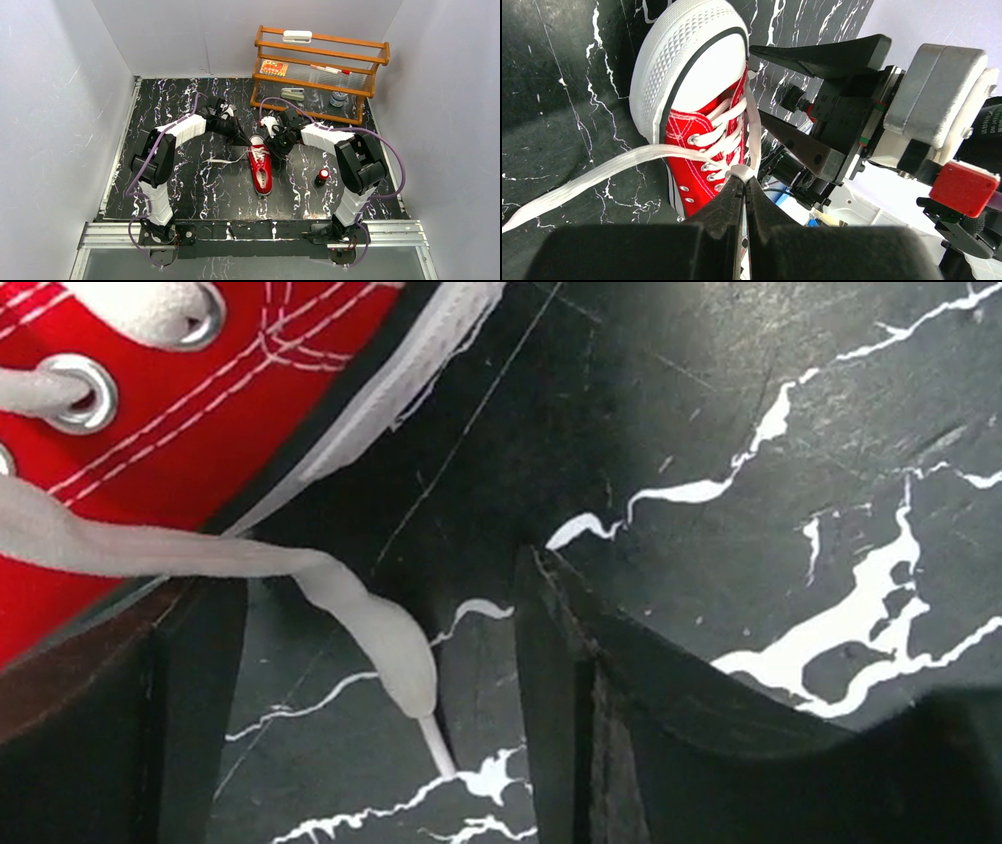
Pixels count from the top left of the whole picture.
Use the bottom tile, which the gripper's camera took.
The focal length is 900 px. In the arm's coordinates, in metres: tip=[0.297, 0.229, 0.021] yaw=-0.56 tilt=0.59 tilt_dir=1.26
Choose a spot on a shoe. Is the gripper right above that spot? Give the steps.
Shoe: pixel (226, 284)
Going straight down, the gripper lands at: (382, 549)
Gap right in the picture ≈ -0.008 m
Gap up in the picture ≈ 0.050 m
Picture right, in the arm's axes = (cos(yaw), sin(yaw)) = (cos(-0.56), sin(-0.56)) = (0.847, -0.531)
Picture up, in the arm's axes = (-sin(yaw), cos(yaw)) = (0.531, 0.847)
Move = gap right × picture right + gap up × picture up = -0.008 × (0.847, -0.531) + 0.050 × (0.531, 0.847) = (0.020, 0.047) m
Target = tip + move = (0.297, 0.229) + (0.020, 0.047) = (0.317, 0.276) m
Distance to move = √(0.020² + 0.047²) = 0.051 m
Lined up (within 0.02 m)? 0.051 ≥ 0.02, so no
